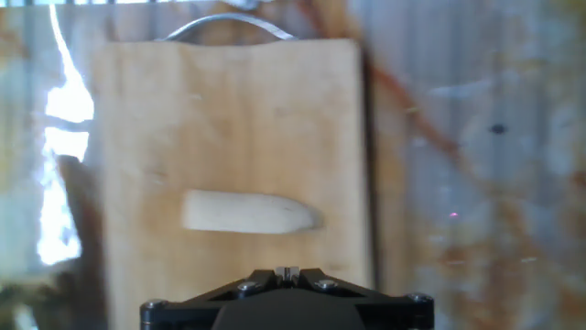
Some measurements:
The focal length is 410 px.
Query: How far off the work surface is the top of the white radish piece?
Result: About 4 cm
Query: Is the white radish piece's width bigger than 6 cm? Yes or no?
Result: No
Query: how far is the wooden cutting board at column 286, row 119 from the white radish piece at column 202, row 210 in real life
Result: About 11 cm
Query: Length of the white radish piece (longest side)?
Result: About 12 cm
